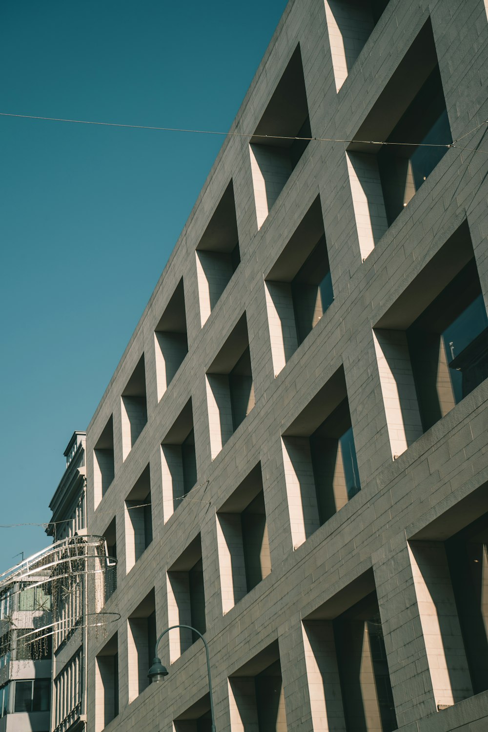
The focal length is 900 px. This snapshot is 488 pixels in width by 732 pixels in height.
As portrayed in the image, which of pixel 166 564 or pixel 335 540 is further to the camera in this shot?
pixel 166 564

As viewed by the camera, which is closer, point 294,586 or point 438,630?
point 438,630

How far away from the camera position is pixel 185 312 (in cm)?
3675

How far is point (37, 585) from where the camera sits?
123 ft

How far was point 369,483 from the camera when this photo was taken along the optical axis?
2009cm

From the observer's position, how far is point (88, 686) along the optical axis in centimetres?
4234

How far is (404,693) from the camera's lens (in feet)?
58.8

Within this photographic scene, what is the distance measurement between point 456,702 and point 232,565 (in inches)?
487

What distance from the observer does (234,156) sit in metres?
30.3

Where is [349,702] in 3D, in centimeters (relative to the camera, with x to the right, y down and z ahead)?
(256, 820, 2184)

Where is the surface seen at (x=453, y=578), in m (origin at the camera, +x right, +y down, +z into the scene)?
(4.30, 4.36, 18.45)

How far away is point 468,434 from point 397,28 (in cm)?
1021

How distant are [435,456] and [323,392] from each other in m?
5.80

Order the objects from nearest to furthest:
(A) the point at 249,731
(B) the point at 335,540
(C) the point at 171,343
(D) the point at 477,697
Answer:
(D) the point at 477,697 < (B) the point at 335,540 < (A) the point at 249,731 < (C) the point at 171,343

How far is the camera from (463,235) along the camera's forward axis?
18.3 meters

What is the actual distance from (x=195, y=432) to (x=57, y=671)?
2635 cm

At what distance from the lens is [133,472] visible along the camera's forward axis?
129 ft

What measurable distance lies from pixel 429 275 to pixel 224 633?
1354 centimetres

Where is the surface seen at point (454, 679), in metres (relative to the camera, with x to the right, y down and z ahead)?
(4.06, 6.05, 17.31)

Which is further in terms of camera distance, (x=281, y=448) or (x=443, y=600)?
(x=281, y=448)

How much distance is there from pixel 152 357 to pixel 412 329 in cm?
1844

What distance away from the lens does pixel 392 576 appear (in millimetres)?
18719

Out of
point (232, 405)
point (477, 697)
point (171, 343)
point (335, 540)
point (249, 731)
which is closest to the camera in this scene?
point (477, 697)
